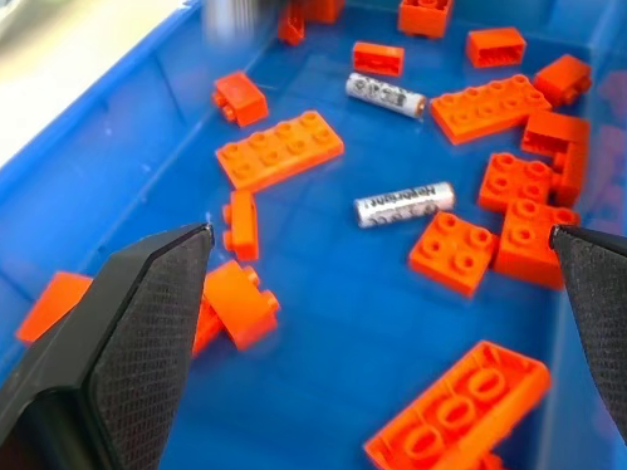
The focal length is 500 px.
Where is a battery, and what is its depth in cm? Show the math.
Pixel: (390, 207)
Endpoints: (357, 215), (454, 193)
Apparent span = √((454 − 357)² + (215 − 193)²) = 99 px
True span ≈ 4.6 cm
Depth = focal length × true span / apparent span = 500 × 4.6 / 99 = 23.2 cm
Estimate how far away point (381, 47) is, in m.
0.298
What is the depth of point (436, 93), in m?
0.290
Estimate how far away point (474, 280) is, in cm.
20.3
